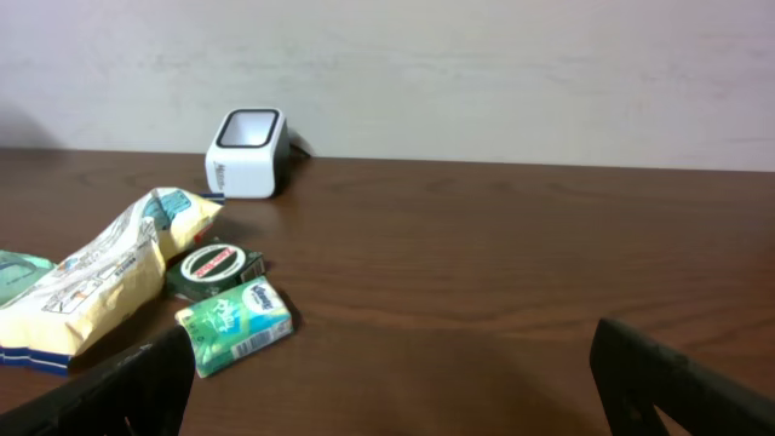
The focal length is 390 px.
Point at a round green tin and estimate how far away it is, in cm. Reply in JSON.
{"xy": [214, 269], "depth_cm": 34.5}
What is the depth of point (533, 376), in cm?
27.5
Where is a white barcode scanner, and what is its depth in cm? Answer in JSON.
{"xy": [248, 153], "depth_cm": 48.3}
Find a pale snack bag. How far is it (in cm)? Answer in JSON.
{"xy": [98, 285], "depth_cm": 28.9}
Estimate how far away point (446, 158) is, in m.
0.600
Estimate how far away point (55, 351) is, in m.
0.264
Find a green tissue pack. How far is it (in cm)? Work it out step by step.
Location: (236, 323)
Opposite edges: (219, 294), (249, 354)
Size in the image = sqrt((249 - 219)^2 + (354 - 294)^2) = 67 px
Real size: about 5.3 cm
Distance = focal length * real size / size in the image = 390 * 5.3 / 67 = 30.9 cm
